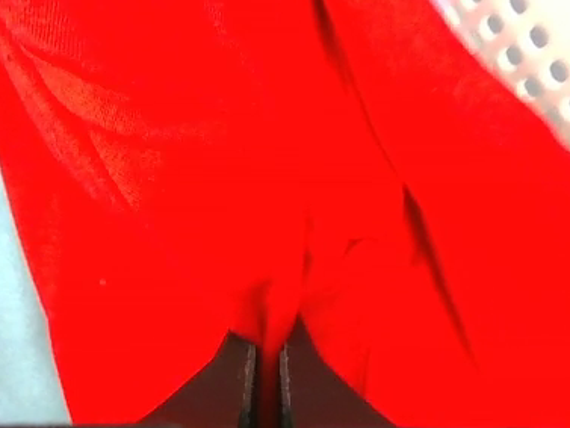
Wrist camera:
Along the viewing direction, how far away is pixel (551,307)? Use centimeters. 16.6
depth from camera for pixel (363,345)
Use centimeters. 15.7
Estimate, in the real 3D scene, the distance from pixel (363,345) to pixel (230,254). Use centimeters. 4.9
